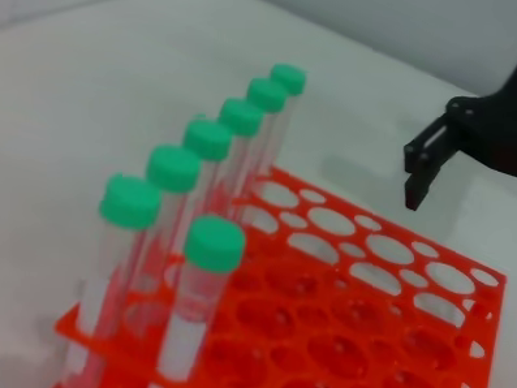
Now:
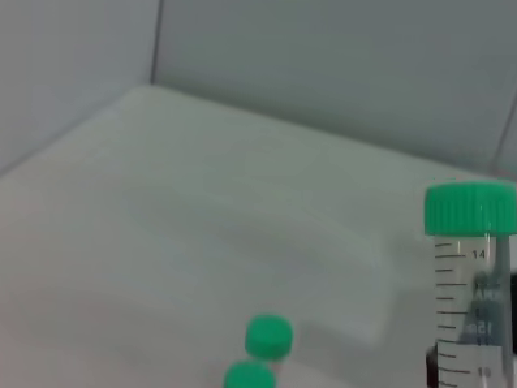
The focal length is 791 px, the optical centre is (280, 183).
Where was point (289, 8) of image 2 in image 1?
out of view
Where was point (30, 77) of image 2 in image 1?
out of view
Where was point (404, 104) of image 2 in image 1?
[441, 31]
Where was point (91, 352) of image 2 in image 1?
[139, 127]
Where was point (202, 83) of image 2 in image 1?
out of view
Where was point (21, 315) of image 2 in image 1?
[87, 93]
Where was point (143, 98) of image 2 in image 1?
out of view
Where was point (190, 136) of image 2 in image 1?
[246, 20]
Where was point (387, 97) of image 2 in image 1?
[427, 22]
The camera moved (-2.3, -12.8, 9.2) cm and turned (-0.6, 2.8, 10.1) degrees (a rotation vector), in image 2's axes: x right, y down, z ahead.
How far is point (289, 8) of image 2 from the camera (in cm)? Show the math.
In image 1: out of view, so can't triangulate
Depth ~ 81.9 cm
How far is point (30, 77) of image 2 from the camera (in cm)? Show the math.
In image 1: out of view, so can't triangulate
Depth ~ 63.9 cm
